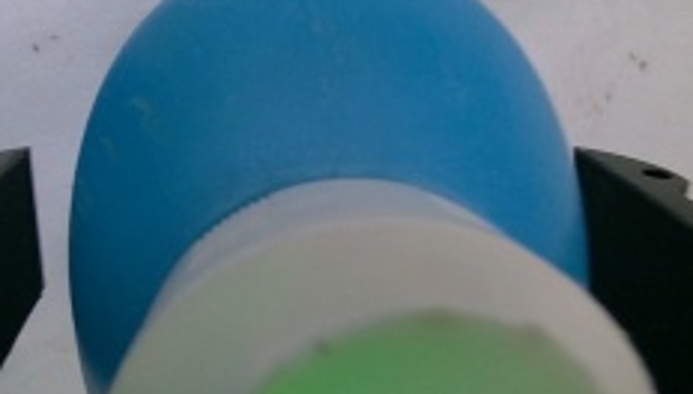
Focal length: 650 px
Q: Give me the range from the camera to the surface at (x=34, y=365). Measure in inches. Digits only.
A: 9.0
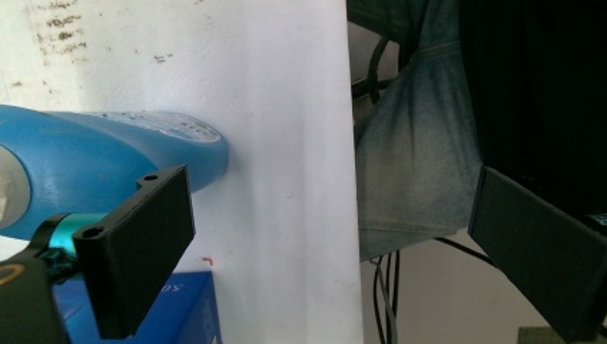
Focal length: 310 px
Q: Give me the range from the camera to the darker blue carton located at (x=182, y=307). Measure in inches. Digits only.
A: 9.6
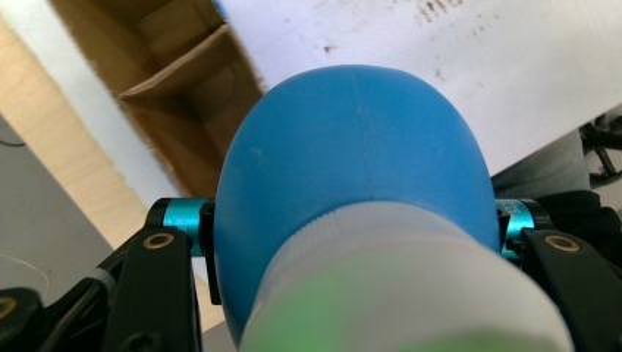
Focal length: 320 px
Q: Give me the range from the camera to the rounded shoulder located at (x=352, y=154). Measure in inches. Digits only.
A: 3.4
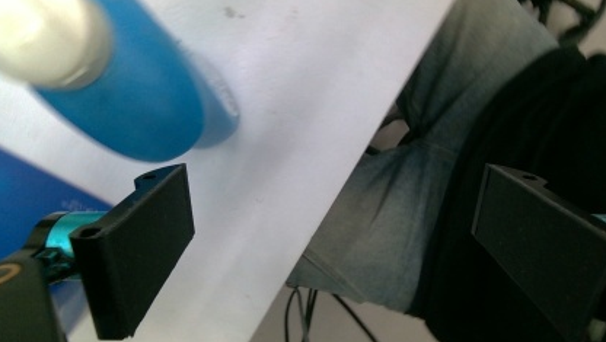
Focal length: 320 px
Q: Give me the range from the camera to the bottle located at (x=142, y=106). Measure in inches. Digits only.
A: 4.5
